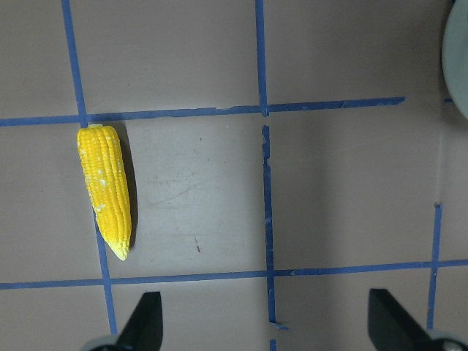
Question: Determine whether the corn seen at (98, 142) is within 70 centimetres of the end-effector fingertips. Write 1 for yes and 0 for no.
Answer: 1

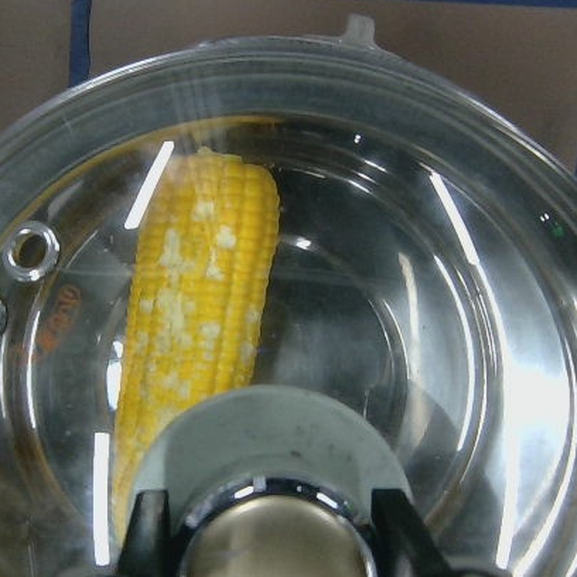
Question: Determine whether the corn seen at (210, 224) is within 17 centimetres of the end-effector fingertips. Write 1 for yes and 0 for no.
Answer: 1

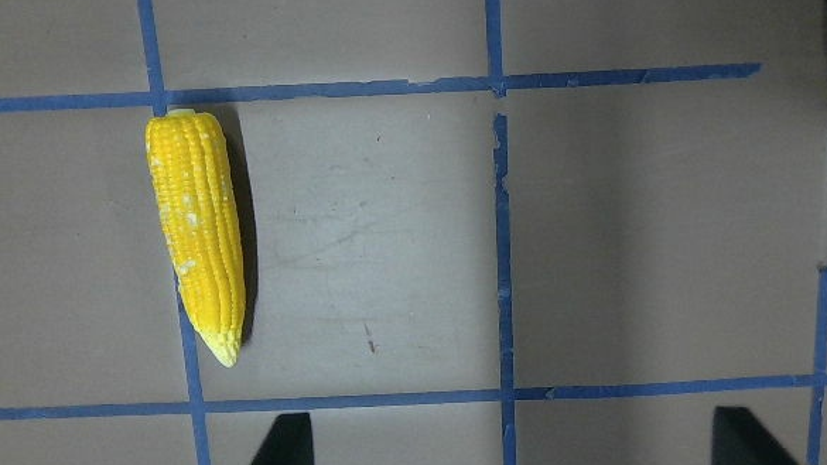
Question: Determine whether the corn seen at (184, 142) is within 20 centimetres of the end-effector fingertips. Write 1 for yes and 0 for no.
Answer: 0

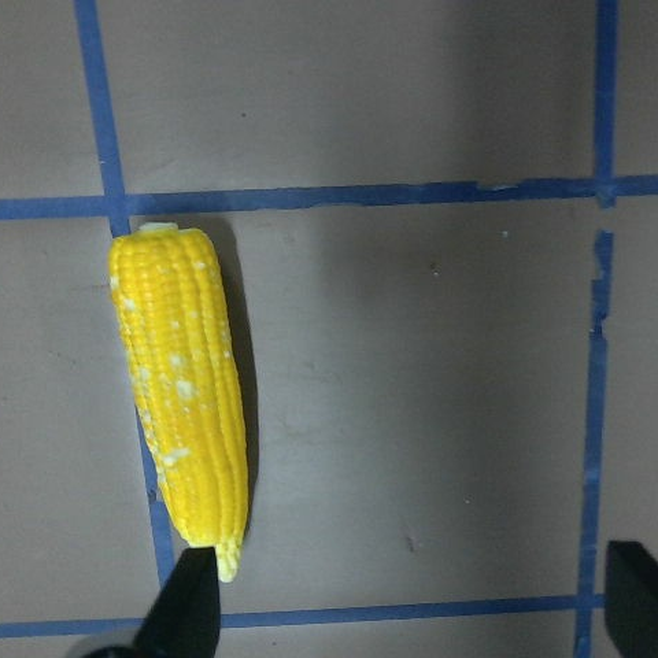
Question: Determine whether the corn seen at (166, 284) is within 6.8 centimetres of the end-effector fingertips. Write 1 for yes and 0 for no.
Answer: 0

